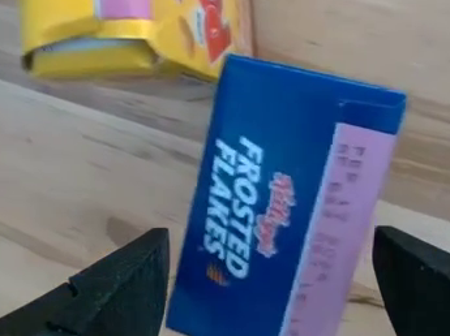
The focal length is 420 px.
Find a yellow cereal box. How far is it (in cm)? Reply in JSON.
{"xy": [137, 0], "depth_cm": 10.0}
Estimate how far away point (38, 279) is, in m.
0.268
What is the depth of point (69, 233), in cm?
25.9
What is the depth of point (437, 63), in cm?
19.6
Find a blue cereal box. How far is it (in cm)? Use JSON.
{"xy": [304, 124], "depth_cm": 9.2}
